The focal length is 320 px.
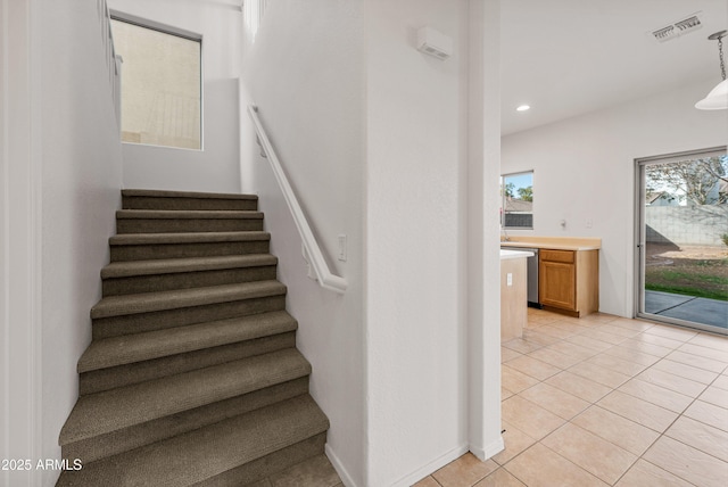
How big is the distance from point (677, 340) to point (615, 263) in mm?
1123

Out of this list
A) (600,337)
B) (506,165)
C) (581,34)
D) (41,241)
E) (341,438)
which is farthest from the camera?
(506,165)

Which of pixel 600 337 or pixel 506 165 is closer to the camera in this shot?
pixel 600 337

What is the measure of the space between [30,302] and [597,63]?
4.31m

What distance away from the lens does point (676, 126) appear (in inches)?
140

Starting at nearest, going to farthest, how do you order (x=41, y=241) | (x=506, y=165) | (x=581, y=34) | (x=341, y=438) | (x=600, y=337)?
(x=41, y=241) → (x=341, y=438) → (x=581, y=34) → (x=600, y=337) → (x=506, y=165)

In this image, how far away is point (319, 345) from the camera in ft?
5.65

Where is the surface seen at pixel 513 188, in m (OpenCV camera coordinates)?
(2.57, -0.95, 5.45)

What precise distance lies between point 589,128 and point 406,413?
15.3ft

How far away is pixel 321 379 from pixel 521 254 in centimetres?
244

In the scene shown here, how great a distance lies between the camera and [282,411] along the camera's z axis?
1.68 metres

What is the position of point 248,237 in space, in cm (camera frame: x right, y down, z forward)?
(-94, -5, 259)

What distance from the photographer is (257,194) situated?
10.6 ft

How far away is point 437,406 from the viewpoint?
1.55 meters

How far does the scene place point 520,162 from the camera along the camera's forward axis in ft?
17.0

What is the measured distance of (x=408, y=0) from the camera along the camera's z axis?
1.37 meters

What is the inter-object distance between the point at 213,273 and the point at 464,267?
169cm

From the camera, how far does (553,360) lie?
9.26 ft

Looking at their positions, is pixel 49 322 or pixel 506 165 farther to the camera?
pixel 506 165

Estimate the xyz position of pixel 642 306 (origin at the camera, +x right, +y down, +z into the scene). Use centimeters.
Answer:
(352, 80, 402)

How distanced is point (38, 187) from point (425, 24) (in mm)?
1658

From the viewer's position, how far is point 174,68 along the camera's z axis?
160 inches

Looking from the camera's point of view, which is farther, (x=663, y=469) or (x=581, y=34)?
(x=581, y=34)
